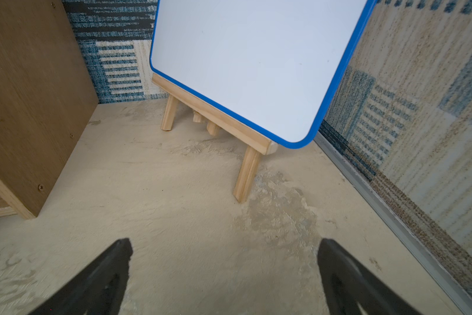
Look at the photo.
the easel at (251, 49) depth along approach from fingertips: 16 cm
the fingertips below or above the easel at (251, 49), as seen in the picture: below
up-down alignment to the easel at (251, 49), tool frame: 7 cm up
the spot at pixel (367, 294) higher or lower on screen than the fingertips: lower
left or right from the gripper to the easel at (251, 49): right
